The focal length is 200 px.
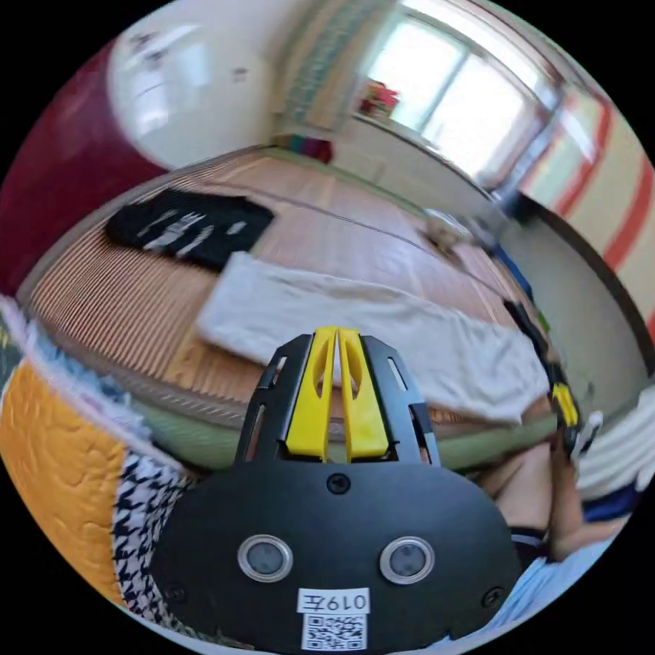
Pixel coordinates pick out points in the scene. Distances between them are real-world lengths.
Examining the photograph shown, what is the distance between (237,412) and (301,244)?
1.592 ft

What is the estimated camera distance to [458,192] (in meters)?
1.570

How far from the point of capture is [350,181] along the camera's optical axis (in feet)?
4.403

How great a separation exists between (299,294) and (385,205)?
1.234 m

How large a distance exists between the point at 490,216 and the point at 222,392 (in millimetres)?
2855

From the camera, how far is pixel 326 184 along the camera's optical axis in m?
1.097

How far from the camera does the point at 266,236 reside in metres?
0.553

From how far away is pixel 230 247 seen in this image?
445 millimetres

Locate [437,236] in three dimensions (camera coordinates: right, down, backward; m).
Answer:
(0.702, -0.582, -1.097)

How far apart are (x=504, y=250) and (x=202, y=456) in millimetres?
2769

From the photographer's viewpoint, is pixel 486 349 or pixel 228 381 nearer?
pixel 228 381

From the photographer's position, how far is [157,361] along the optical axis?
252 mm

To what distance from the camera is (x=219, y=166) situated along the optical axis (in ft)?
2.562

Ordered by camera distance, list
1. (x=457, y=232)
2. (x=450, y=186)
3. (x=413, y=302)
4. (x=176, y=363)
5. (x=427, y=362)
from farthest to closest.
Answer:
(x=450, y=186) → (x=457, y=232) → (x=413, y=302) → (x=427, y=362) → (x=176, y=363)

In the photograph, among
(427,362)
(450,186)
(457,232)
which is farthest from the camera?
(450,186)

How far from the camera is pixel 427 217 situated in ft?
3.524

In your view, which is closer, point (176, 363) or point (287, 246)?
point (176, 363)

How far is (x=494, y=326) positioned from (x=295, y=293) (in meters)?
0.782

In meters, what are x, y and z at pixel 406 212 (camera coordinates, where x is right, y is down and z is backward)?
(0.625, -0.920, -1.383)

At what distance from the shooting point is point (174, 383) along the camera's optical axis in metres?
0.248

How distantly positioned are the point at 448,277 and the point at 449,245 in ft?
1.542

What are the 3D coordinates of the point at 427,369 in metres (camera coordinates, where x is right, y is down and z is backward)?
(0.234, 0.097, -0.430)

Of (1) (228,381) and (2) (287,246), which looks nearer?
(1) (228,381)
